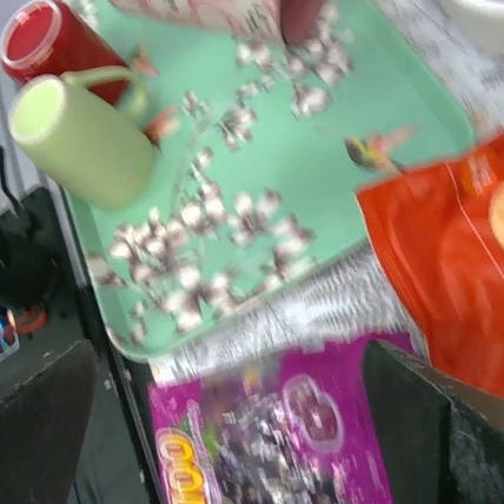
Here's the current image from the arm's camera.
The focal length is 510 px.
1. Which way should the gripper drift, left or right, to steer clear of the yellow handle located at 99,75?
right
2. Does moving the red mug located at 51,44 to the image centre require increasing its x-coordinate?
yes
